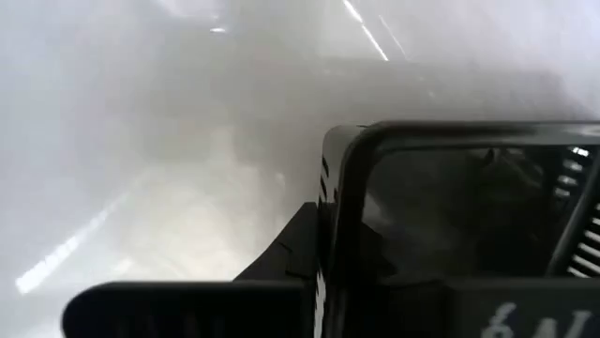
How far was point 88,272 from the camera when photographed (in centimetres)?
14.3

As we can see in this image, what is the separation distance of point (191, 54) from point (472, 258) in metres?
0.151

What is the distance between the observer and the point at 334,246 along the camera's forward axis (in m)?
0.080

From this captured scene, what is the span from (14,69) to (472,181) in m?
0.182

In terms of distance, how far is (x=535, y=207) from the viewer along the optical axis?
135mm

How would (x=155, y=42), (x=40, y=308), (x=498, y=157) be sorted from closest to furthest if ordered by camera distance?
(x=155, y=42) < (x=498, y=157) < (x=40, y=308)

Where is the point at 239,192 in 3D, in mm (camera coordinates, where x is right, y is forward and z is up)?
(-26, 130, -10)

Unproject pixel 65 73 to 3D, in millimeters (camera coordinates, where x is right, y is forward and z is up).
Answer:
(-83, 108, 33)

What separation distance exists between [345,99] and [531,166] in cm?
8.7

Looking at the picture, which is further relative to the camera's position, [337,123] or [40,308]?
[40,308]

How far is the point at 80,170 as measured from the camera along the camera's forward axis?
0.123 meters

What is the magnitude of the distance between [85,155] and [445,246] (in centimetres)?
16.0

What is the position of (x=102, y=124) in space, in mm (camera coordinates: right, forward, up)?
(-75, 116, 17)

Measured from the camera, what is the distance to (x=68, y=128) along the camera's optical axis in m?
0.116

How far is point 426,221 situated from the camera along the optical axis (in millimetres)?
138

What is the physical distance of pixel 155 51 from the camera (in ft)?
0.351

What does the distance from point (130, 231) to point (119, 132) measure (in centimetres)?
4.5

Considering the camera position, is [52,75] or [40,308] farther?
[40,308]

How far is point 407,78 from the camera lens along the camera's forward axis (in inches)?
4.51

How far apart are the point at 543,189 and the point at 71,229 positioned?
208 mm

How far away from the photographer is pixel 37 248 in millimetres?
136

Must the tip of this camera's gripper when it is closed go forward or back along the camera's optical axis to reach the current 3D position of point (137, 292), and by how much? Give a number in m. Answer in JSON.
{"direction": "back", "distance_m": 0.075}

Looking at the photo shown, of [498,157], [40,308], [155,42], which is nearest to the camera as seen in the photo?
[155,42]

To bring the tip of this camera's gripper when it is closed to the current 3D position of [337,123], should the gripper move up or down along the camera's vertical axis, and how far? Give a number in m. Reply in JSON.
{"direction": "up", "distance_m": 0.036}

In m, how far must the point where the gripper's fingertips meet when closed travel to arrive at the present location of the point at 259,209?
0.037

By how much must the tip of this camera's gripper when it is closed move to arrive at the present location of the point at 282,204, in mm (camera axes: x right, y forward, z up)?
(-18, 24, 3)

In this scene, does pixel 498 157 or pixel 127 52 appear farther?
pixel 498 157
